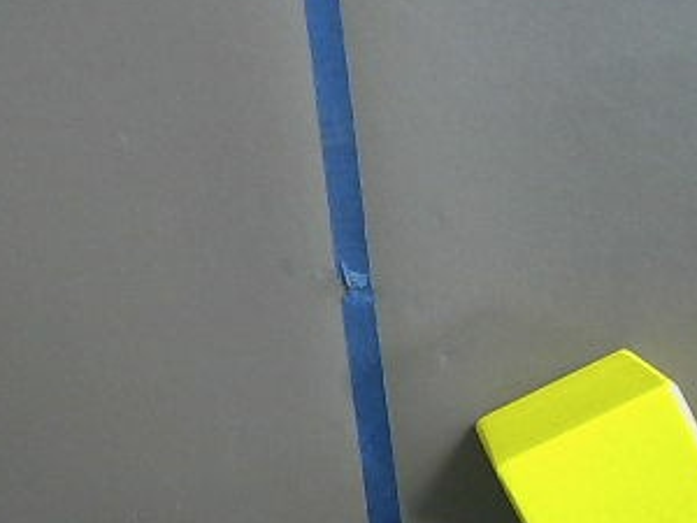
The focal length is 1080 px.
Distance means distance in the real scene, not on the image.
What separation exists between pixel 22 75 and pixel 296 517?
0.504ft

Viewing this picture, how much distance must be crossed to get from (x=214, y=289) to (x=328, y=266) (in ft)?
0.112

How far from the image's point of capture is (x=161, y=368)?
32.0cm

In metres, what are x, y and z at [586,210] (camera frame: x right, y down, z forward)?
(0.068, -0.014, 0.317)

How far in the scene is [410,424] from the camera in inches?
12.67

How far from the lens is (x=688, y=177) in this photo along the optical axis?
12.46 inches

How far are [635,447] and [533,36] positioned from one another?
11.8cm

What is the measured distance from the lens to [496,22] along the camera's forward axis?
1.024 feet

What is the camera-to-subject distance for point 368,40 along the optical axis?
312mm

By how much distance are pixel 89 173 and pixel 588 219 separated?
145 mm

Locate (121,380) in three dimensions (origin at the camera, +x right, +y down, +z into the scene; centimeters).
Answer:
(-6.8, 3.6, 32.0)

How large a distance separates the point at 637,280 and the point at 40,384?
17.9 cm

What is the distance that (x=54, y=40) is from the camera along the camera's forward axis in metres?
0.311

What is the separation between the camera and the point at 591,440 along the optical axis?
27.4cm

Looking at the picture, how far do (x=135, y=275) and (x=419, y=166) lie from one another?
0.291 ft

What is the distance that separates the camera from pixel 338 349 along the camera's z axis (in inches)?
12.58

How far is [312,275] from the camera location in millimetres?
318

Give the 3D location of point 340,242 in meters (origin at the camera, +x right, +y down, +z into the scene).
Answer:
(-0.002, -0.005, 0.317)
